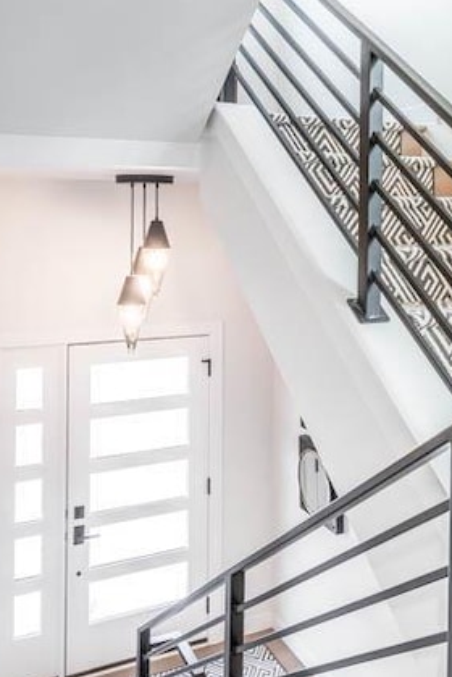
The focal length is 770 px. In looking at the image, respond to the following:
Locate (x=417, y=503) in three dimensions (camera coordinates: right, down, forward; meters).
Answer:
(0.43, 0.36, 1.78)

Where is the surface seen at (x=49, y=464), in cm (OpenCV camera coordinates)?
(-104, 71, 490)

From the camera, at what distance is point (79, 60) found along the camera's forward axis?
224cm

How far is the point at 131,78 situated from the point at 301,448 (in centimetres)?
306

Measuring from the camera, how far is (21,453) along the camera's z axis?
484 cm

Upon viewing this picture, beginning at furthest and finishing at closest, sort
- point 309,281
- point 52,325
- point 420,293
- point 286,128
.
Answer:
1. point 52,325
2. point 286,128
3. point 309,281
4. point 420,293

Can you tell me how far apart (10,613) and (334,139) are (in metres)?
3.67

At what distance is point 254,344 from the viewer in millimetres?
5295

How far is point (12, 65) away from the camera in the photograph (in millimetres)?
2206

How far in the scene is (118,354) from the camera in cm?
495

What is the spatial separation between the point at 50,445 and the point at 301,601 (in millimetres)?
1845

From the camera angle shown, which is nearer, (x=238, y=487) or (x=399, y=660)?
(x=399, y=660)

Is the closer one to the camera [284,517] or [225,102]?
[225,102]

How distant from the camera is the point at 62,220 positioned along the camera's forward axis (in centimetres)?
462

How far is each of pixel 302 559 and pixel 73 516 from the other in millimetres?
1440

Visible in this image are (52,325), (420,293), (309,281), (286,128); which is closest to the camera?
(420,293)

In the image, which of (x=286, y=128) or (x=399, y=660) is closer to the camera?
(x=399, y=660)

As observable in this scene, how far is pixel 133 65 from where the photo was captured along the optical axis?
230cm

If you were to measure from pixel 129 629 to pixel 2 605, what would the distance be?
2.70ft

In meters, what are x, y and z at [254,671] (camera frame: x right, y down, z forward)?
(0.20, 2.03, 5.23)

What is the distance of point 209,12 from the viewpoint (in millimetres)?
2152

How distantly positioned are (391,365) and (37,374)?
10.8 ft

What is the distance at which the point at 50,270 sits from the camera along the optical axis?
4652mm
